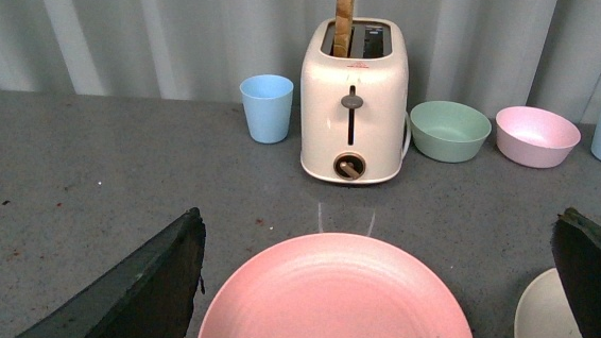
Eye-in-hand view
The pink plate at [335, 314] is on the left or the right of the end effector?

left

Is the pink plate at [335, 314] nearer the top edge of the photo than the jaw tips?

no

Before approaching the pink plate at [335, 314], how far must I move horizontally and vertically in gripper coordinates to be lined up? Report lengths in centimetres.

left: 1.3, then down: 27.8

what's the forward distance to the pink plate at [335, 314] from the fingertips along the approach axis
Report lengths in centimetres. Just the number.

18.5

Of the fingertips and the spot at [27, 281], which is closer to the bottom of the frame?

the spot at [27, 281]

